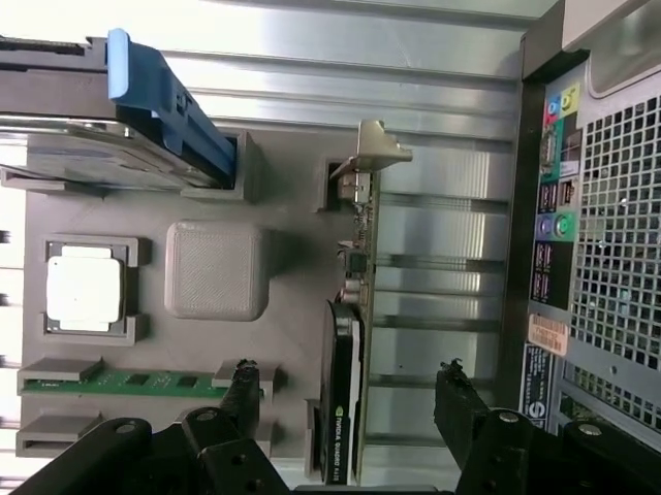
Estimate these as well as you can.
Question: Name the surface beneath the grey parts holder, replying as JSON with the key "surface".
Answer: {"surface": "ridged silver metal"}

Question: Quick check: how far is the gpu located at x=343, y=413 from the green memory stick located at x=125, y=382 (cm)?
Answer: 14cm

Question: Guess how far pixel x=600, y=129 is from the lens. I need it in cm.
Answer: 20cm

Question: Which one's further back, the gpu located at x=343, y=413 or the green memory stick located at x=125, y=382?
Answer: The green memory stick

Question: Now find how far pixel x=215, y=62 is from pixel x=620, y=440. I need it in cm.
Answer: 27cm

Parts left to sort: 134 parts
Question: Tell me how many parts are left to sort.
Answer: 134 parts

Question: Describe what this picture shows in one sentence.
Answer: A robot gripper with two black fingers hovers over computer parts, including a graphics card, a processor, a green memory stick and a hard drive, held in a grey fixture beside a computer case.

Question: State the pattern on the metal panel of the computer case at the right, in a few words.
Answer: a grid of small holes

